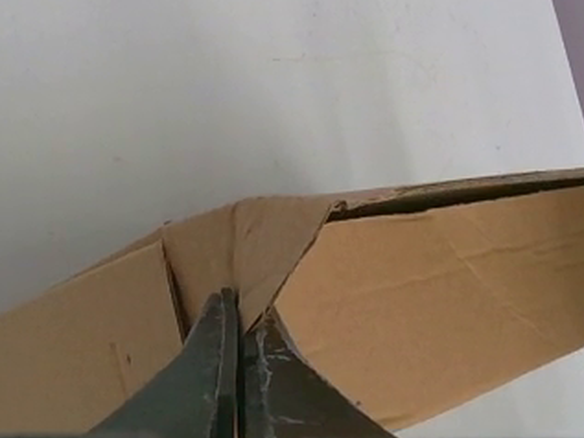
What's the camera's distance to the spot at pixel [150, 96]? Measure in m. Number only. 0.389
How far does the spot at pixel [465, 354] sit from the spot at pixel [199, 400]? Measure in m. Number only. 0.137
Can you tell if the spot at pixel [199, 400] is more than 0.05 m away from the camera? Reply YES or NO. YES
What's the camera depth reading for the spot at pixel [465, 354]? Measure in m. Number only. 0.211
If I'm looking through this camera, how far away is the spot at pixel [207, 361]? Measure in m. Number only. 0.104
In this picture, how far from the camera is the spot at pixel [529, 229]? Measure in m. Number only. 0.243
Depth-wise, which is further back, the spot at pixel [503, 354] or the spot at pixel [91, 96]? spot at pixel [91, 96]
